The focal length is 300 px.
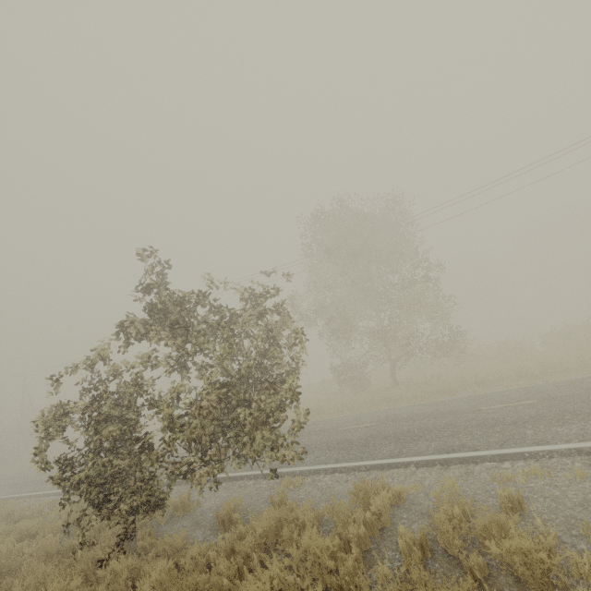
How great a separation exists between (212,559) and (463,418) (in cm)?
756

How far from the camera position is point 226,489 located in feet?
28.0

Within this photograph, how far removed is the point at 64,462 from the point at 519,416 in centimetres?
1049

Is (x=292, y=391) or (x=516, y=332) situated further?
(x=516, y=332)

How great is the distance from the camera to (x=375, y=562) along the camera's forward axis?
4059 mm

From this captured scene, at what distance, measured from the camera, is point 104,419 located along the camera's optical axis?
5.52 meters

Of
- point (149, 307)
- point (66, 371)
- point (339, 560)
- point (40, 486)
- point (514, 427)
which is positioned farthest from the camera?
point (40, 486)

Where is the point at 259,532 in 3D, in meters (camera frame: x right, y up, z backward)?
(-0.58, -3.89, -4.86)

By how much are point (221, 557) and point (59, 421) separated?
13.1ft

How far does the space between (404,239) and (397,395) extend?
11546 mm

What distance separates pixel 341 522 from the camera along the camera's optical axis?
4.68 metres

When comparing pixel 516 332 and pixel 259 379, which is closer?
pixel 259 379

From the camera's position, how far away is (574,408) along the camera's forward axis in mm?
7340

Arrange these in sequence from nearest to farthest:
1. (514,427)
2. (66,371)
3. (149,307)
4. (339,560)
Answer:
1. (339,560)
2. (66,371)
3. (149,307)
4. (514,427)

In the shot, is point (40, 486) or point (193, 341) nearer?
point (193, 341)

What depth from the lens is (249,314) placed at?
7023mm

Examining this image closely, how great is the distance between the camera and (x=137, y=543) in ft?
19.6

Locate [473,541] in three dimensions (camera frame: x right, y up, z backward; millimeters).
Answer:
(2383, -3299, -3961)

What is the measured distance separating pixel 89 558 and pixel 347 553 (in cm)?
474
